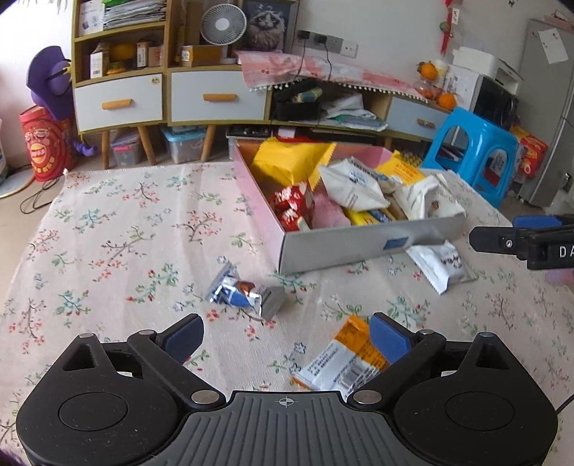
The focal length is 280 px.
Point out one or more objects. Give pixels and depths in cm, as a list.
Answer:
- floral cloth (120,253): 23.6 cm
- blue plastic stool (476,150): 89.5 cm
- fan (223,26): 82.6 cm

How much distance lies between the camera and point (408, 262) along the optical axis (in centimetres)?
27.3

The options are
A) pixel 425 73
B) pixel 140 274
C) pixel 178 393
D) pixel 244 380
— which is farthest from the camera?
pixel 425 73

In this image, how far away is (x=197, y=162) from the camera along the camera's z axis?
3.622 ft

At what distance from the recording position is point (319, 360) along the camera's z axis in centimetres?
17.3

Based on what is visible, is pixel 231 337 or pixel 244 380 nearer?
pixel 244 380

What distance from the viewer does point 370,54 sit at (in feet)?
3.787

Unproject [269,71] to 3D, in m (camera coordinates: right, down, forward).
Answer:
(-0.065, -0.595, 0.891)

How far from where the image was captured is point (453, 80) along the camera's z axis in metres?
1.163

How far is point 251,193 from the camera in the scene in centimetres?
29.0

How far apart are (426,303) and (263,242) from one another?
0.170m

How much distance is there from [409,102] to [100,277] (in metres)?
1.307

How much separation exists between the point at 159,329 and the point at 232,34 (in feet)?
3.562

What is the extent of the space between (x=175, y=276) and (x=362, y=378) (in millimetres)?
173

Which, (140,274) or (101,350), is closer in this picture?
(101,350)

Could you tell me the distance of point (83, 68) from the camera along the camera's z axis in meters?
0.696

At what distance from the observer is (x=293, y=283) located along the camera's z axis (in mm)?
238

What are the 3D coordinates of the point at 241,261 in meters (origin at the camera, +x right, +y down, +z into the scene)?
(-0.042, 0.026, 0.251)
